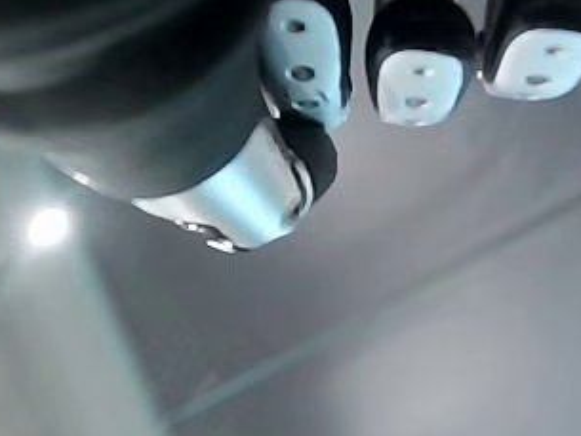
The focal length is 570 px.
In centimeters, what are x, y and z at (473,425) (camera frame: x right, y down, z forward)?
(38.7, 43.8, 119.8)

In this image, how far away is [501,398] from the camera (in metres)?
1.165

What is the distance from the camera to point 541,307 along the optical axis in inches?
43.60

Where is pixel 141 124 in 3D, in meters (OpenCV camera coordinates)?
(-0.017, -0.011, 0.070)

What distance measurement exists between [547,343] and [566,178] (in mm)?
336

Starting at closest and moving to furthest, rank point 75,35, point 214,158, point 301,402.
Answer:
point 75,35 → point 214,158 → point 301,402

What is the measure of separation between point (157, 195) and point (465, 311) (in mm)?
1161

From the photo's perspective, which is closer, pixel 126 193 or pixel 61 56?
pixel 61 56

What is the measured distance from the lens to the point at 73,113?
0.066m

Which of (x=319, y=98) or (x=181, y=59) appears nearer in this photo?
(x=181, y=59)

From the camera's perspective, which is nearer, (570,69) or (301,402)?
(570,69)

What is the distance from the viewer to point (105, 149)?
0.075 metres

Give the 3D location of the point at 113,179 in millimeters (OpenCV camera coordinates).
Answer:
(-25, -6, 86)

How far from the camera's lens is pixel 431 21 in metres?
0.106

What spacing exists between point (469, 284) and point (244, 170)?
1.135m

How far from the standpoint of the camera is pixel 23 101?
0.214 feet

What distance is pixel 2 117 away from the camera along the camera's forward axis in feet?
0.220

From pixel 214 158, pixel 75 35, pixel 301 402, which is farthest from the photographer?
pixel 301 402

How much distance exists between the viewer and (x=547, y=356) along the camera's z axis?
111.7 cm

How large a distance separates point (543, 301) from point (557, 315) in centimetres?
3.6

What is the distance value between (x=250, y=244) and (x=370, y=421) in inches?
49.75

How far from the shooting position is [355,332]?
4.191 ft

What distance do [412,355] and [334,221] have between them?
33.3cm
